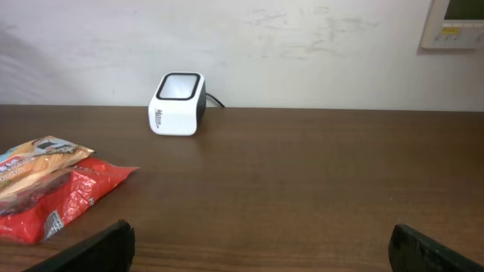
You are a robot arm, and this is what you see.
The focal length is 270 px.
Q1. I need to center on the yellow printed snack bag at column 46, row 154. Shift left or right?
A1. Left.

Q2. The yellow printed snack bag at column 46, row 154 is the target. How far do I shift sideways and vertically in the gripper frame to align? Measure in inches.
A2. Left 12 inches / down 4 inches.

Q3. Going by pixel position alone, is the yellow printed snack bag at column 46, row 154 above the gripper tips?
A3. Yes.

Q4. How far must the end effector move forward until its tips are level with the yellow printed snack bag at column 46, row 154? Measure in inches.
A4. 10 inches.

